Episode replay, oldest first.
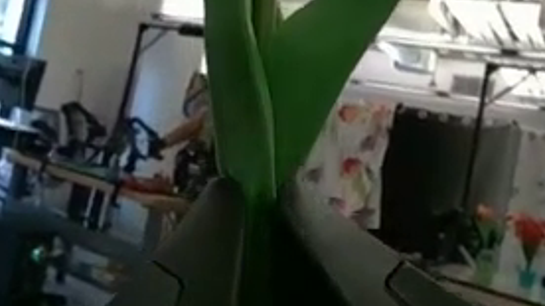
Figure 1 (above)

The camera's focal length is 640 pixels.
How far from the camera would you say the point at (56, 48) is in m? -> 4.83
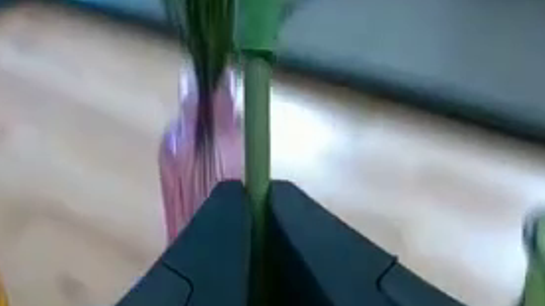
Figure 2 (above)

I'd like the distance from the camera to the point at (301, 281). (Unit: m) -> 0.08
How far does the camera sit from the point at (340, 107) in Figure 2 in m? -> 0.55
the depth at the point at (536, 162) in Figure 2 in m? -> 0.48
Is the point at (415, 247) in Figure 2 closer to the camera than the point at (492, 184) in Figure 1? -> yes
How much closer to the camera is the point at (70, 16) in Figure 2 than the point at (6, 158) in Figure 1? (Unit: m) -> 3.31
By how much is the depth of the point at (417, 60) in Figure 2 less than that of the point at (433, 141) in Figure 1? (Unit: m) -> 1.80
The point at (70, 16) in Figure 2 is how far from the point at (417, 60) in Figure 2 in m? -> 1.77
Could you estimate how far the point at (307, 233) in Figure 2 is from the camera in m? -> 0.09
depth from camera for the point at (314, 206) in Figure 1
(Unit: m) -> 0.10
